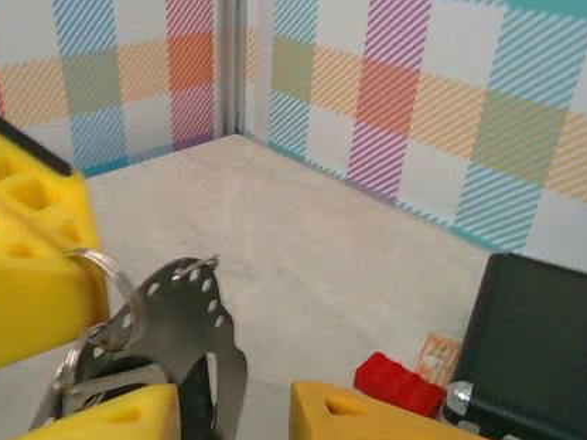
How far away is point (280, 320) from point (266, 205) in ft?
0.732

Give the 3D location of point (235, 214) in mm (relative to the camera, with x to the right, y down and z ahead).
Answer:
(-74, -7, 696)

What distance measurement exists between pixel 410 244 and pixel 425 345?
18.3 centimetres

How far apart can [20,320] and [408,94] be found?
66.7cm

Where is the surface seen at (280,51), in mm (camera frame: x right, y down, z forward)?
(-20, -258, 850)

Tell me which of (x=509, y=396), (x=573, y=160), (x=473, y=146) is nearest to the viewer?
(x=509, y=396)

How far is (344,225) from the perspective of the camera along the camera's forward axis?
0.692 m

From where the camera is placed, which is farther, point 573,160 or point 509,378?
point 573,160

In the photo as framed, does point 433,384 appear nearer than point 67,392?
No

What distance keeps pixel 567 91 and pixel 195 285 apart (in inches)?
21.97

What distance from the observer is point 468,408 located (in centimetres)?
38.4

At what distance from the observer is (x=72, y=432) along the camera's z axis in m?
0.072

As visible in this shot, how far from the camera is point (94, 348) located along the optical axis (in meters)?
0.111

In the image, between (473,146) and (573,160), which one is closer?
(573,160)

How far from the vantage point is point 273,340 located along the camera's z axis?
50.9cm

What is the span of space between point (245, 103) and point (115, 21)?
0.883 feet

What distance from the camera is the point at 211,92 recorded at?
930mm

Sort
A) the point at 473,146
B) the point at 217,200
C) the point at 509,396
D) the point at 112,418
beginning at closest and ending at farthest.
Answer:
the point at 112,418
the point at 509,396
the point at 473,146
the point at 217,200

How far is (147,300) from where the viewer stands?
11.9 cm

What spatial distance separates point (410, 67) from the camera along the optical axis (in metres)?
0.700

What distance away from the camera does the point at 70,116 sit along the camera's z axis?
0.763 meters

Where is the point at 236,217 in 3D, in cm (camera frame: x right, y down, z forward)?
(-7.2, -0.4, 69.3)

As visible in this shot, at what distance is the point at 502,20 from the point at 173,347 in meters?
0.588
